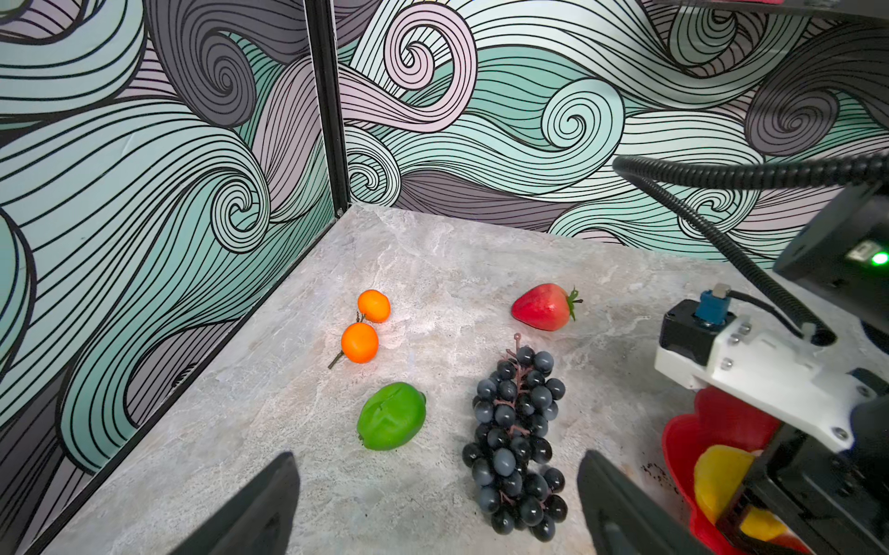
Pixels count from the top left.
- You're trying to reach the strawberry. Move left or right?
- Pretty sure it's right.
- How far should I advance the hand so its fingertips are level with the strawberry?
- About 0.280 m, forward only.
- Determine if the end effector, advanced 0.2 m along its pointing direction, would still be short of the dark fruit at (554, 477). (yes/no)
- No
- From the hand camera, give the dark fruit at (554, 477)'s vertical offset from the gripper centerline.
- I'd say 0.173 m down.
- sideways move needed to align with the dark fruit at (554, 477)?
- 0.100 m right, approximately.
